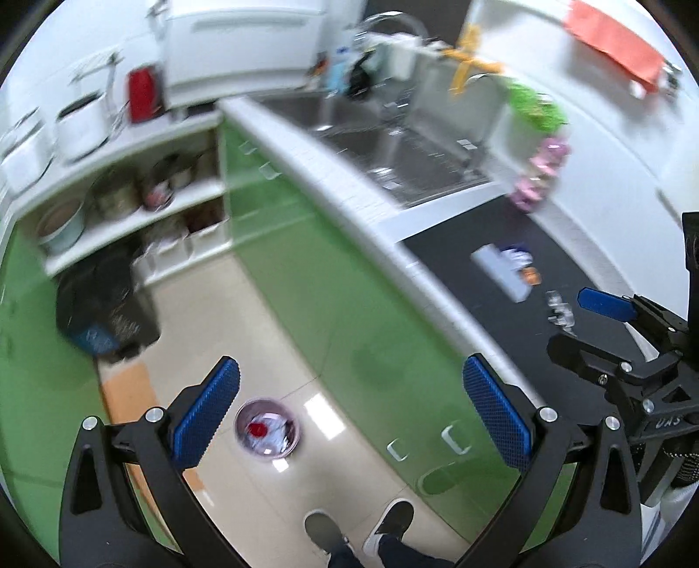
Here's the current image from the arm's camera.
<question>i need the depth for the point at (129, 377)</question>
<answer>83.3cm</answer>
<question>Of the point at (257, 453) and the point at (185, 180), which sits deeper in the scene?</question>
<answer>The point at (185, 180)</answer>
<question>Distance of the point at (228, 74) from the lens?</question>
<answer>63.7cm</answer>
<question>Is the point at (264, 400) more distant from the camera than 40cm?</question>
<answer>Yes</answer>
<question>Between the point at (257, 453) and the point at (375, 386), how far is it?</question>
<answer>50.0cm</answer>
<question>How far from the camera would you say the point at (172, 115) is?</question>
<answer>67.0cm</answer>
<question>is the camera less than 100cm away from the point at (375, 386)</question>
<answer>Yes</answer>
